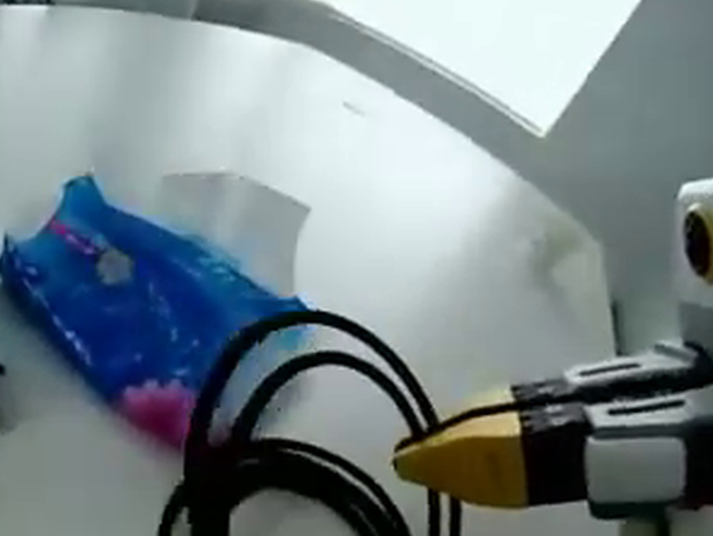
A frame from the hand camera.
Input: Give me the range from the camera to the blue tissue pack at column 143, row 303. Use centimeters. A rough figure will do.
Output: Approximately 20 cm.
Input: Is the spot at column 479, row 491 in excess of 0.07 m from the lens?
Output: Yes.
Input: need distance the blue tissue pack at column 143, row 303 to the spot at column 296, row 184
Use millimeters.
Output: Approximately 250 mm.
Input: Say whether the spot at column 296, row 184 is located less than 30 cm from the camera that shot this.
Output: No.
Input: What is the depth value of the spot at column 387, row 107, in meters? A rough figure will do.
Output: Approximately 1.00 m.
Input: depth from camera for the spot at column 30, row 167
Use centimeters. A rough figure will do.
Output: Approximately 29 cm.
